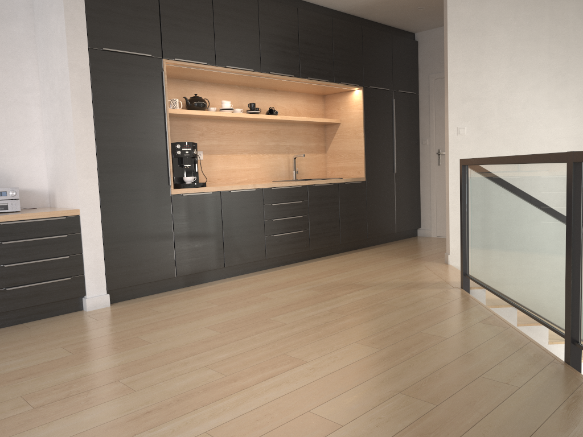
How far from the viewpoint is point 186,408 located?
2093 millimetres

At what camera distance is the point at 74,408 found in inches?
84.2

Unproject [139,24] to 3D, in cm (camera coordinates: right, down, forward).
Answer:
(-117, -150, 389)

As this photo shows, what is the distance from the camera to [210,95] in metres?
5.09

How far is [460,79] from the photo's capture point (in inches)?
185

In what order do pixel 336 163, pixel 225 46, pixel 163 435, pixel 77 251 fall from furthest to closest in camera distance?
pixel 336 163 → pixel 225 46 → pixel 77 251 → pixel 163 435

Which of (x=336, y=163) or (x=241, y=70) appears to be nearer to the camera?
(x=241, y=70)

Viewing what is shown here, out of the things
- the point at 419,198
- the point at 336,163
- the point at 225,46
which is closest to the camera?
the point at 225,46

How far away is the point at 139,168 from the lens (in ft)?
12.9

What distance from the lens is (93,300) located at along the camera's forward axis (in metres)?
3.71

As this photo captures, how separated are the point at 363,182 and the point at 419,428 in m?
4.27

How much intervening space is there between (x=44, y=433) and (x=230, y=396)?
0.73 m

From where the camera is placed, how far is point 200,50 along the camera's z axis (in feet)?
14.1

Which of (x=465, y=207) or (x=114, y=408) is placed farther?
(x=465, y=207)

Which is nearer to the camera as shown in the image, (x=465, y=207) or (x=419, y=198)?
(x=465, y=207)

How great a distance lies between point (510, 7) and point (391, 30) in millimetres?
1873

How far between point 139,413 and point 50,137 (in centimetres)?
263

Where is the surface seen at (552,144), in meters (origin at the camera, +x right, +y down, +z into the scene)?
(2.46, -0.70, 4.75)

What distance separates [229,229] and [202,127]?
1.15 m

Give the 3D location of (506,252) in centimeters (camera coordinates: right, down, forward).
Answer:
(132, 21, 310)

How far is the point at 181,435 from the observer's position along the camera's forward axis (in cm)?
188

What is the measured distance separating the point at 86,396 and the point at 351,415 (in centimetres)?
118

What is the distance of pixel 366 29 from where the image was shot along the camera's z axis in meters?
5.87
